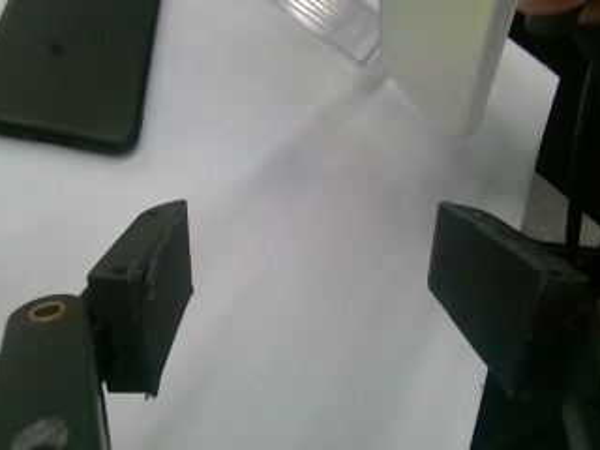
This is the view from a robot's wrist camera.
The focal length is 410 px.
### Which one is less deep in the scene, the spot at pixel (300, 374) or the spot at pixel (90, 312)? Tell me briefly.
The spot at pixel (90, 312) sits closer.

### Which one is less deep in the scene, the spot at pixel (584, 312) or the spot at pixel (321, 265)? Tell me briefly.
The spot at pixel (584, 312) sits closer.

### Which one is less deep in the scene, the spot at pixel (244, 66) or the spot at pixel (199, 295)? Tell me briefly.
The spot at pixel (199, 295) sits closer.

